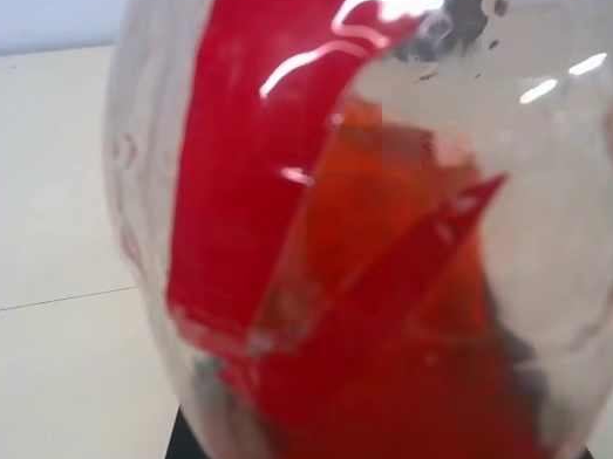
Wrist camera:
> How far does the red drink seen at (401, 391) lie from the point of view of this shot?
about 0.089 m
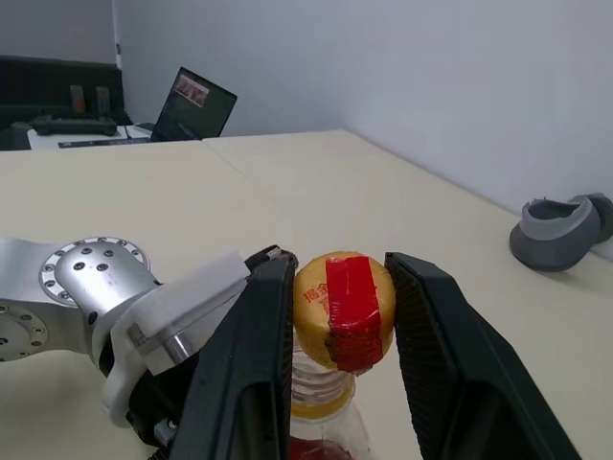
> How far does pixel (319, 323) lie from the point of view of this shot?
about 0.081 m
